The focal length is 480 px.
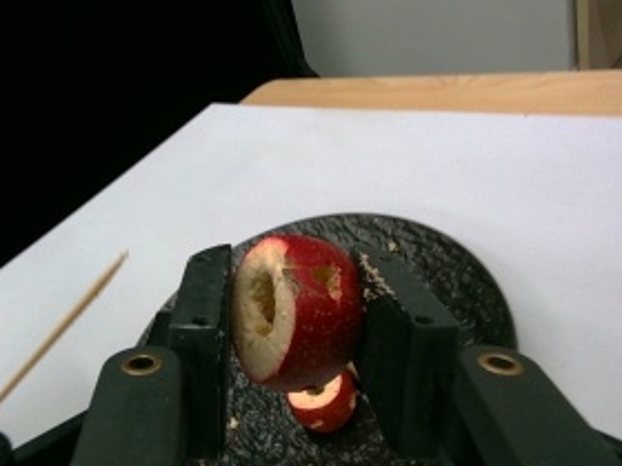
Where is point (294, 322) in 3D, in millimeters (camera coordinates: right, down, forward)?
(-3, 15, 83)

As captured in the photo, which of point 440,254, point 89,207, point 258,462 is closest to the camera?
point 258,462

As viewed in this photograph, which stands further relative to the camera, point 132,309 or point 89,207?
point 89,207

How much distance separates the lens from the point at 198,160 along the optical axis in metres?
0.518

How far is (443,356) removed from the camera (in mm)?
76

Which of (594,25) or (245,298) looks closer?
(245,298)

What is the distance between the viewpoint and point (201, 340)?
7.2cm

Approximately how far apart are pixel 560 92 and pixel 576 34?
1.138 m

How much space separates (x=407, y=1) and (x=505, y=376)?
154.8cm

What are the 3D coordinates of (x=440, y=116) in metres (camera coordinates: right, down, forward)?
(0.103, -0.094, 0.407)

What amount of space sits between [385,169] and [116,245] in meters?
0.257

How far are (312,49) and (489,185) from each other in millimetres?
1429

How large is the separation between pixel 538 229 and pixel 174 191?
33.5 centimetres

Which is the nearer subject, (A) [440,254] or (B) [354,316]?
(B) [354,316]

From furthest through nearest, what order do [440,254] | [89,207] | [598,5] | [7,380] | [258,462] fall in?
[598,5] > [89,207] > [7,380] > [440,254] > [258,462]

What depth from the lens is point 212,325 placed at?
0.073 metres

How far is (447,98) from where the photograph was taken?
45.7 cm

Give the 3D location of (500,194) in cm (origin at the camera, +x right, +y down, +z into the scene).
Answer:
(11.6, -2.4, 31.6)

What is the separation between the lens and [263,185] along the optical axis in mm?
429

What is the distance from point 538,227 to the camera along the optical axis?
0.937 feet

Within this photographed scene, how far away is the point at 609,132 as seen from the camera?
323mm

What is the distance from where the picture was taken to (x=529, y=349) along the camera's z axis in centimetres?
23.4

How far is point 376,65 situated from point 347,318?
161.3 cm
